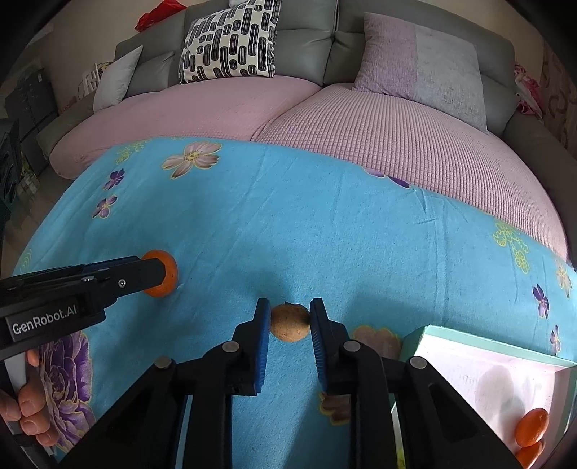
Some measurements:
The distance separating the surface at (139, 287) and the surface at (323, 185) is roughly 0.18 m.
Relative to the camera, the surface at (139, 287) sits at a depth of 0.11 m.
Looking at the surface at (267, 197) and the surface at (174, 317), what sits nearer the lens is the surface at (174, 317).
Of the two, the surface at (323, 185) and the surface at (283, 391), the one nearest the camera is the surface at (283, 391).
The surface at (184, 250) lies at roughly 0.18 m from the camera.
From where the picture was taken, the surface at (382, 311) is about 0.14 m away.
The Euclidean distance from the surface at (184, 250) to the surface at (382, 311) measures 0.17 m.
